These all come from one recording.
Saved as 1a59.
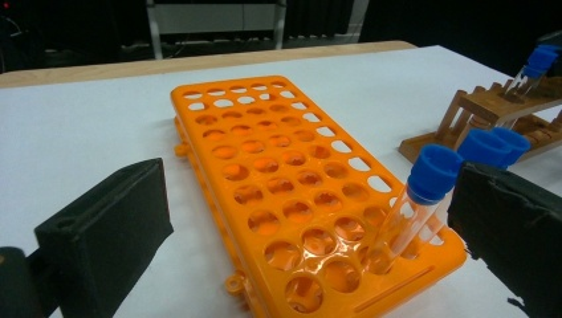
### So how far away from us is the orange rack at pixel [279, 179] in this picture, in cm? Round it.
around 19cm

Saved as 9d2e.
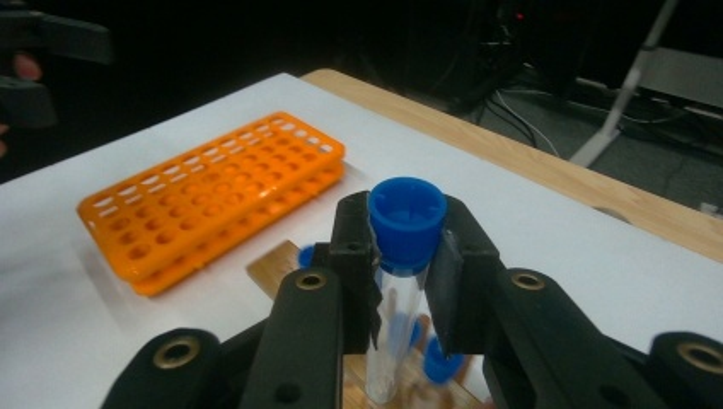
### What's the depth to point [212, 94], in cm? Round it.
around 132cm

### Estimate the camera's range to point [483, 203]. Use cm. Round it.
around 40cm

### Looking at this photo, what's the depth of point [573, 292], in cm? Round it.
around 32cm

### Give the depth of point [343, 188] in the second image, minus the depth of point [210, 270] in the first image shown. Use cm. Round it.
24cm

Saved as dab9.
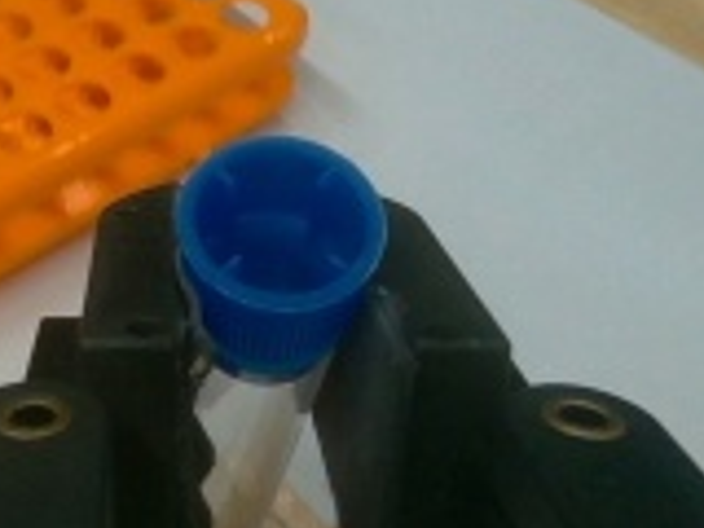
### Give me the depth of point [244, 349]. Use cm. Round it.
around 8cm

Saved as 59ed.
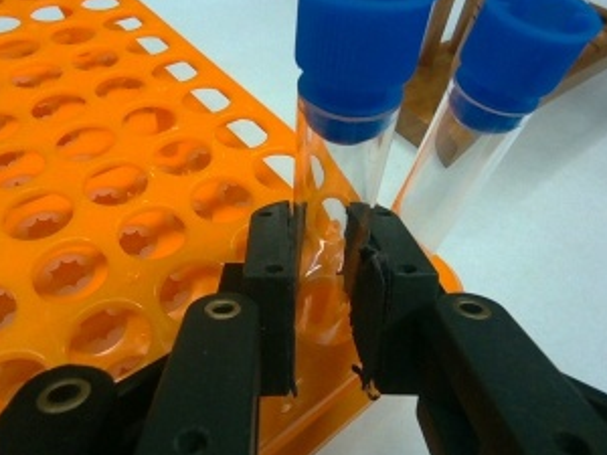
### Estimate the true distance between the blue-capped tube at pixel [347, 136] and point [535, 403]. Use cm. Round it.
around 4cm

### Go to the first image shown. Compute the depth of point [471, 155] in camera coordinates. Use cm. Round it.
around 11cm

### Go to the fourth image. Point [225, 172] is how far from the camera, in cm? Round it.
around 13cm

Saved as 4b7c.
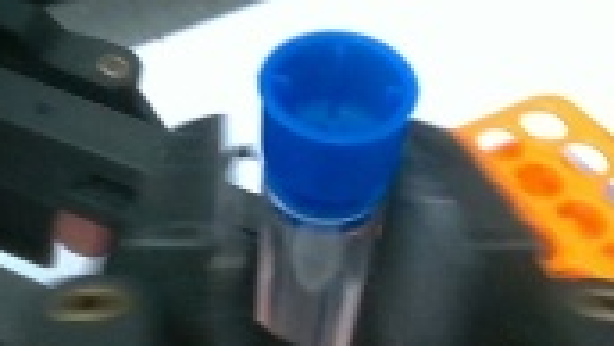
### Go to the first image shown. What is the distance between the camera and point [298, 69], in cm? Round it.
around 46cm

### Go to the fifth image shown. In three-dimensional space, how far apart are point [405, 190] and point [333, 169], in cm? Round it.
around 1cm

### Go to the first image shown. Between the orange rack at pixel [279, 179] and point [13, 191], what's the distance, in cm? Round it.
around 21cm

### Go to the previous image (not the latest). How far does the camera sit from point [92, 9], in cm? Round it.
around 19cm

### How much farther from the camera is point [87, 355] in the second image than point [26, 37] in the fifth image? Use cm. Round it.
16cm

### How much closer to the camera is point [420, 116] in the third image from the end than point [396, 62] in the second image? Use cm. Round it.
117cm

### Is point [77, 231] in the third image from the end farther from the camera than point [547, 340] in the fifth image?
yes

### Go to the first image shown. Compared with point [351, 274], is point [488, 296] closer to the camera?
no

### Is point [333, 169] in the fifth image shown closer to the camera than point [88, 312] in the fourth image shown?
yes

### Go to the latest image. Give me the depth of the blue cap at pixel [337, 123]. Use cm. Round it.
around 8cm

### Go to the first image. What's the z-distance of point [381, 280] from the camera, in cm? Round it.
around 15cm

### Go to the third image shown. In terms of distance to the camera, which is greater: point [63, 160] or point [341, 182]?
point [63, 160]

